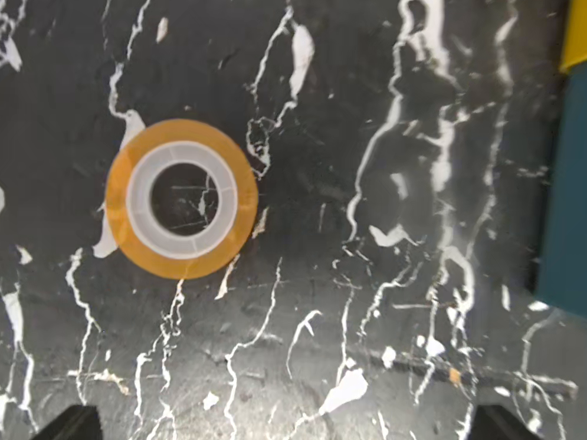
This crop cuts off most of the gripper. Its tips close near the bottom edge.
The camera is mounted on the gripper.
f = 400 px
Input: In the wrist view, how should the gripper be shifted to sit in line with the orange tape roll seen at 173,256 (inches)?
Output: Left: 1.7 inches / up: 0.1 inches.
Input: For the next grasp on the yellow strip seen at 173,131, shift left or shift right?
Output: Left.
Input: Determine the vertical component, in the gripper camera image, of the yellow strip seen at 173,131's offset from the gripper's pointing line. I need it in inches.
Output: Up: 1.7 inches.
